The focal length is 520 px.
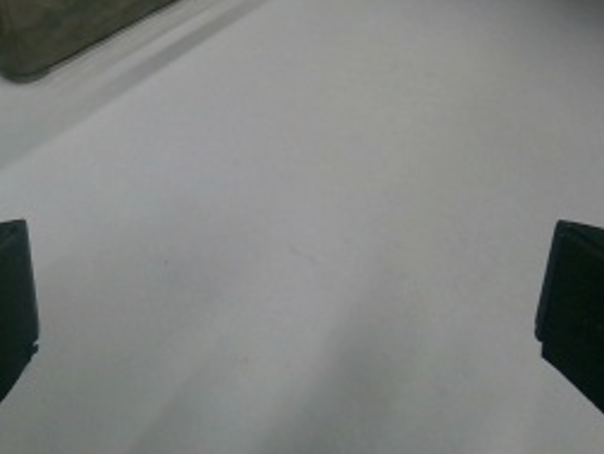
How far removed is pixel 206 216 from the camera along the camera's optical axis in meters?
0.175

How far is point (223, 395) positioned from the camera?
13.9 cm

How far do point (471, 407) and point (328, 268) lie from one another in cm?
5.7

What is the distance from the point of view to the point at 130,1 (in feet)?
0.730

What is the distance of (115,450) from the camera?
12.4cm

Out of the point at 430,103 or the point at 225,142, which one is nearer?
the point at 225,142

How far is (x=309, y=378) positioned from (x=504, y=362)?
6.2 cm

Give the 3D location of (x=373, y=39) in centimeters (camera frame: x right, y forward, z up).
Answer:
(3.7, 27.2, 9.8)

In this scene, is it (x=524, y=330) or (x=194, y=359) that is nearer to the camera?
(x=194, y=359)

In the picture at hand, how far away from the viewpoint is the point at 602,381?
7.8 centimetres

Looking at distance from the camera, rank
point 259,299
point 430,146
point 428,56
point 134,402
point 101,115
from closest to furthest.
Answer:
point 134,402 → point 259,299 → point 101,115 → point 430,146 → point 428,56

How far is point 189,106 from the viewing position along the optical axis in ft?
0.684

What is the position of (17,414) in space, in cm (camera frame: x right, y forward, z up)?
(-7.1, 12.3, -4.7)

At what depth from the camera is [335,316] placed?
6.38 inches

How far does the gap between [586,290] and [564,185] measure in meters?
0.165

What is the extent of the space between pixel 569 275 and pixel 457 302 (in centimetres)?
9.7

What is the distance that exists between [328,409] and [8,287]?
0.313ft

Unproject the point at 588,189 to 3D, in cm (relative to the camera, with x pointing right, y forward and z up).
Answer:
(11.7, 22.8, 1.6)

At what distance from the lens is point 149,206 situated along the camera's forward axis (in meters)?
0.172

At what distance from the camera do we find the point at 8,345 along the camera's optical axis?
7.4cm

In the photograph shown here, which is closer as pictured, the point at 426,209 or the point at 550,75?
the point at 426,209

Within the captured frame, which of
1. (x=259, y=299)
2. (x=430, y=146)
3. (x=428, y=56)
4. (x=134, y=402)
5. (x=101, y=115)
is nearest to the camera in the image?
(x=134, y=402)

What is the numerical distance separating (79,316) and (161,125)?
8.6cm
